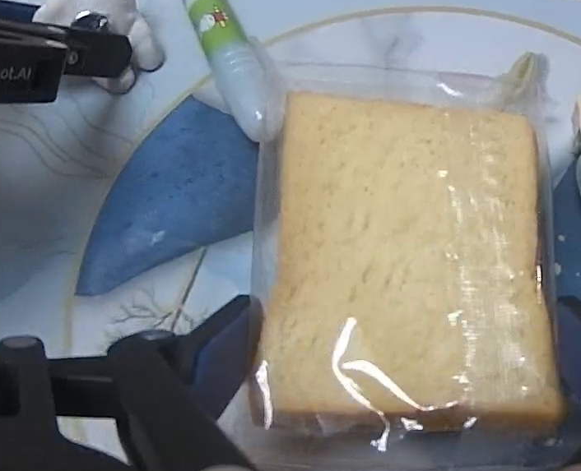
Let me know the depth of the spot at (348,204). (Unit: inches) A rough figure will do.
~6 inches.
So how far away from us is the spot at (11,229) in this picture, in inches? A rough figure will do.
~10 inches.
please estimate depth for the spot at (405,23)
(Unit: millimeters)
~247 millimeters.
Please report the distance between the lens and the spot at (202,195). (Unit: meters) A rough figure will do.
~0.23 meters.
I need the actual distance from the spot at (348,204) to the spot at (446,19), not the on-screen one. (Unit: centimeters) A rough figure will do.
~14 centimeters.
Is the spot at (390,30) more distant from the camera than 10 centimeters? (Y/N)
Y.
